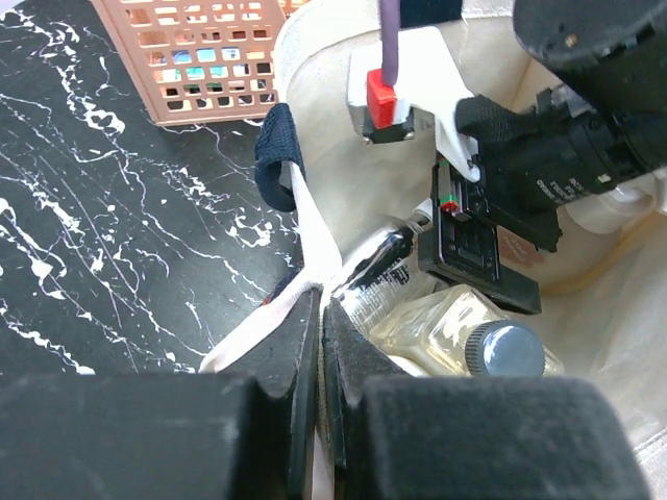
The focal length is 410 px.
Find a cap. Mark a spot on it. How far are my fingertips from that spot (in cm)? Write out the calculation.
Where the fingertips would meet: at (320, 304), depth ≈ 14.9 cm
Cap: at (503, 348), depth ≈ 19.7 cm
Ahead = object depth − fingertip depth = 19.7 − 14.9 = 4.8 cm
Right of the fingertips ≈ 8.8 cm
Down from the fingertips ≈ 2.8 cm
Distance = √(ahead² + right² + down²) = √(4.8² + 8.8² + 2.8²) = 10.4 cm
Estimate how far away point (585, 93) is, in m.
0.145
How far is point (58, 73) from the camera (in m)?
0.424
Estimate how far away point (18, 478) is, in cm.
2.9
